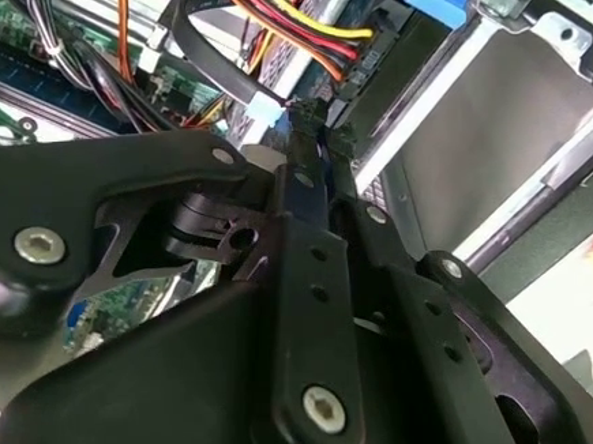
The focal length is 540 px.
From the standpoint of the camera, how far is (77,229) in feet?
0.248

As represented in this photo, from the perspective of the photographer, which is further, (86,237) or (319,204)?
(319,204)

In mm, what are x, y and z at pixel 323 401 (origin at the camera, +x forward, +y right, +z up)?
(66, 3, -21)

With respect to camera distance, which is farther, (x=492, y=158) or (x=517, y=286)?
(x=492, y=158)

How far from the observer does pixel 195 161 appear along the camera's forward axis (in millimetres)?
106

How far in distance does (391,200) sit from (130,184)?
0.678 feet

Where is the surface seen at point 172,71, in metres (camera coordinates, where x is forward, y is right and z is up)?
(0.303, -0.071, 0.087)

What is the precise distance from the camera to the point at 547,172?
0.166 meters

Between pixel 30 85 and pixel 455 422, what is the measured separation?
0.285 m

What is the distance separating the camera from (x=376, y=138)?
0.176 meters

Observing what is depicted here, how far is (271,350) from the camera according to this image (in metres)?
0.071

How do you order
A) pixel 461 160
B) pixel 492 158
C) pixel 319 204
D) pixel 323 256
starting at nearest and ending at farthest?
pixel 323 256, pixel 319 204, pixel 492 158, pixel 461 160

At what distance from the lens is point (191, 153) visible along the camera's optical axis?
108 mm

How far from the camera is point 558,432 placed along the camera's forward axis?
9.0 centimetres

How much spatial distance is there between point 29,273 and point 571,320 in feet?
1.599

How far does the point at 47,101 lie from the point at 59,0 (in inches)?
2.27

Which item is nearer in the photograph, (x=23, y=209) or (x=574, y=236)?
(x=23, y=209)

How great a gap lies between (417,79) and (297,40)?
38 mm

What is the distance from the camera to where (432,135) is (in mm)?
278

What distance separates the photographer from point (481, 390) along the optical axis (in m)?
0.080

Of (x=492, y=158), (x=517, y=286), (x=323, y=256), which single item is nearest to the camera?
(x=323, y=256)

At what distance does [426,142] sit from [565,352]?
1.034ft

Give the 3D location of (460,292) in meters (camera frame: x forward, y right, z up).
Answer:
(0.113, 0.033, -0.014)
